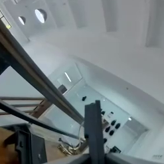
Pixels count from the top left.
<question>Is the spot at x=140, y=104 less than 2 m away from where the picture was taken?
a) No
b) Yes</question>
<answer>a</answer>
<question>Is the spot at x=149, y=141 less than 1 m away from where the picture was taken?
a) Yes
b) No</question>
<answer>b</answer>
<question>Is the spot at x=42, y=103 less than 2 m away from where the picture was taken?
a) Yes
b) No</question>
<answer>b</answer>
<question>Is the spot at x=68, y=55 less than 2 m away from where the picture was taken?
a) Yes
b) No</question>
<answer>b</answer>
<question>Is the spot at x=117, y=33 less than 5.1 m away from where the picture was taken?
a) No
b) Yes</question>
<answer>b</answer>
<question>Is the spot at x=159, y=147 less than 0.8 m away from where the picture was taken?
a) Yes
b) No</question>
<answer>b</answer>
